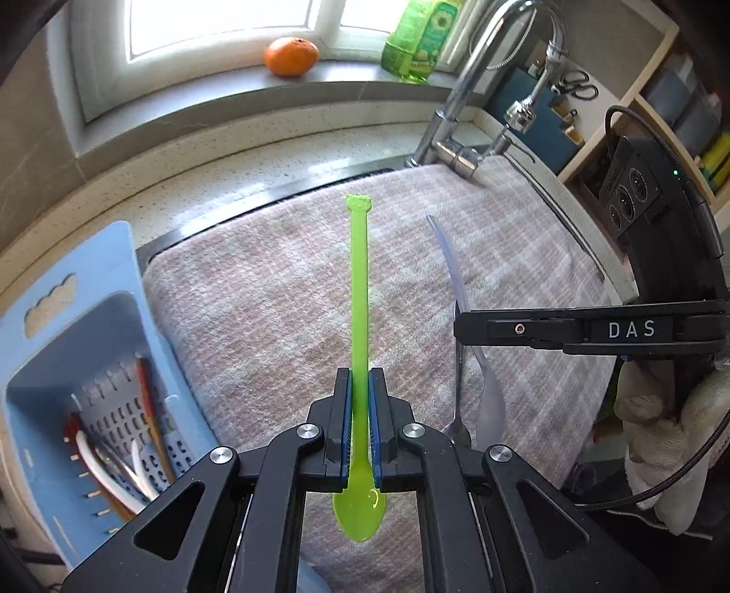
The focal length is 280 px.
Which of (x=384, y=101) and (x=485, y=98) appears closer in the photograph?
(x=384, y=101)

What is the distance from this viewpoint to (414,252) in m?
0.246

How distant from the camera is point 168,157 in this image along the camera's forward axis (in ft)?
0.794

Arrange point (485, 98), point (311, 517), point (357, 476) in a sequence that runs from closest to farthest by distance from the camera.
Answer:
point (357, 476)
point (311, 517)
point (485, 98)

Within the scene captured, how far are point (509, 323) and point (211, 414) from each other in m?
0.179

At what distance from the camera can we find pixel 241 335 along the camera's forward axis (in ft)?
0.584

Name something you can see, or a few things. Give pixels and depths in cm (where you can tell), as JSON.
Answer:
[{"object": "chrome faucet", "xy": [461, 105], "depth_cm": 26.5}, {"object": "pink checked towel", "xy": [256, 319], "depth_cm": 18.6}, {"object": "blue utensil caddy", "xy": [68, 329]}, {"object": "pale spoon", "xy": [492, 397], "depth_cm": 20.6}, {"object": "green bottle", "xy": [418, 41]}, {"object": "long lime-green plastic spoon", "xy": [358, 283], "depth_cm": 11.7}]

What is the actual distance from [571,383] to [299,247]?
0.308m

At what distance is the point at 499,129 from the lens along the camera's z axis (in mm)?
510

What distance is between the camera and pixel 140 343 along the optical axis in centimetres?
16.0

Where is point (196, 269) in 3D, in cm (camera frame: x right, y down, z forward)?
(-12.4, -2.6, 18.7)

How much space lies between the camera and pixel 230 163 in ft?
0.977

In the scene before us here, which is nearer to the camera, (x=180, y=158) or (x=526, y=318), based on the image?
(x=526, y=318)

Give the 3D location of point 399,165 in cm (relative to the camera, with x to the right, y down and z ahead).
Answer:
(5.7, -19.8, 36.6)

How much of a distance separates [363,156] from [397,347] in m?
0.287

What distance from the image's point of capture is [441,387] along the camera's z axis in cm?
19.9

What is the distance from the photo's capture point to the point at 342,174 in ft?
1.081

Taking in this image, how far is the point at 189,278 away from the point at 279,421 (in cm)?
12.3
